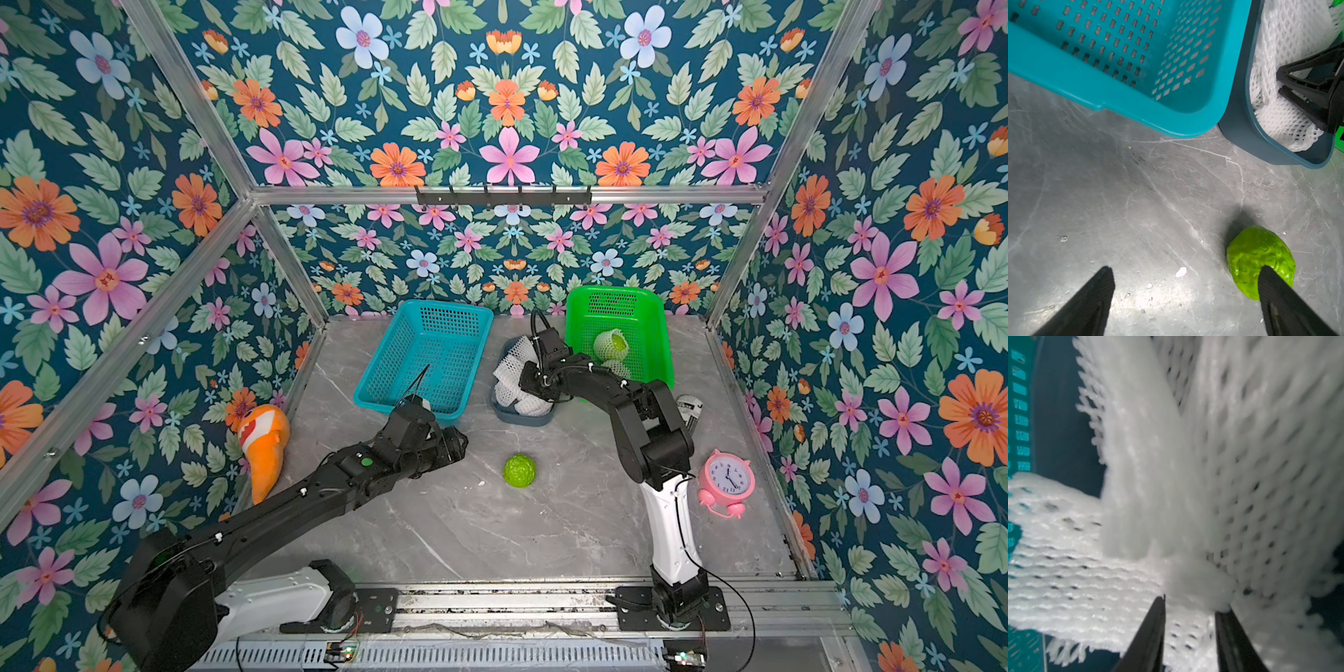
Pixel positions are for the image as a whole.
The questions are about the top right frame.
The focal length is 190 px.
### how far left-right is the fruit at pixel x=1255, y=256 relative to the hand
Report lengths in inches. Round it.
right by 3 inches

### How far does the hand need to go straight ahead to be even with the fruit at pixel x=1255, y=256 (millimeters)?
approximately 73 millimeters

